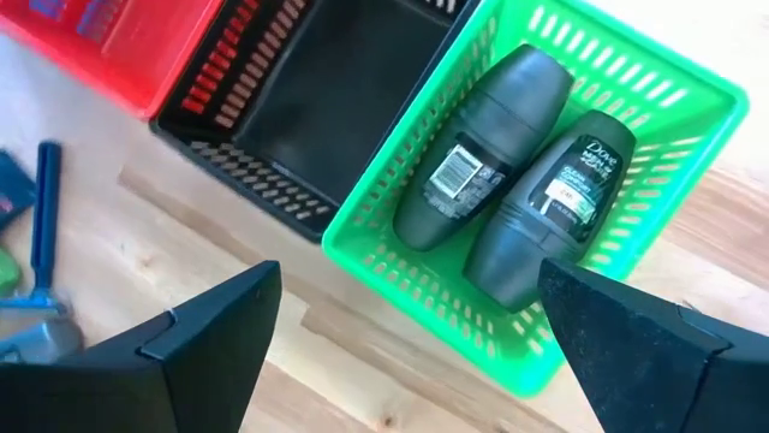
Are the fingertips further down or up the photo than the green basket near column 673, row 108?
The fingertips are further down in the photo.

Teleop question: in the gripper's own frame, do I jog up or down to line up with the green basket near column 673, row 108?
It's up.

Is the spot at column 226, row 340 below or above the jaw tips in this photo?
The spot at column 226, row 340 appears below the jaw tips in the photo.

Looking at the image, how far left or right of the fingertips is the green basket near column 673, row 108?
It's 121 millimeters to the right.

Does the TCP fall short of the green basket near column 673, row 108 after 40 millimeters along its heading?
yes

